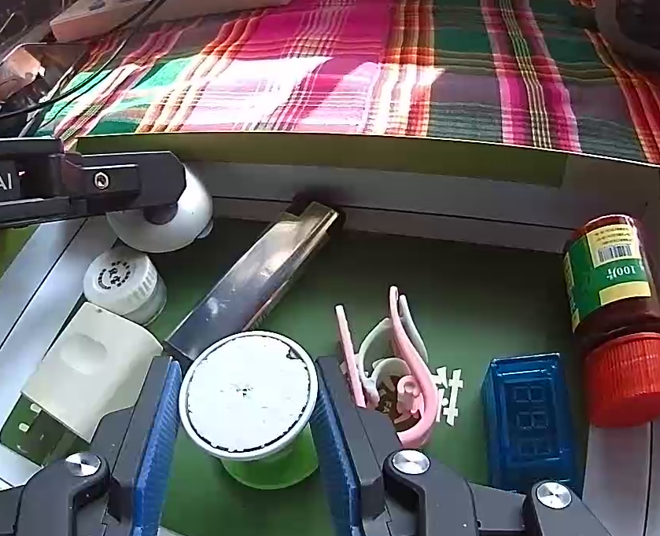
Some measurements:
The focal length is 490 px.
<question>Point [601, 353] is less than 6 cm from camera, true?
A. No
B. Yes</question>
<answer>A.</answer>
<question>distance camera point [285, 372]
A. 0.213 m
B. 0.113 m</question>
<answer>B.</answer>
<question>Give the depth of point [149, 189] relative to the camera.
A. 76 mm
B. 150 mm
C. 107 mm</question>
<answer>B.</answer>
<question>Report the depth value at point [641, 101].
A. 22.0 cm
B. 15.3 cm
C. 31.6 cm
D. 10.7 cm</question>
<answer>A.</answer>
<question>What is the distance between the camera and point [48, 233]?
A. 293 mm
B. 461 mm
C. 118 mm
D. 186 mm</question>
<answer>D.</answer>
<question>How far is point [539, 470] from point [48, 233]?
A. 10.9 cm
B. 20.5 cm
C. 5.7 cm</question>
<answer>B.</answer>
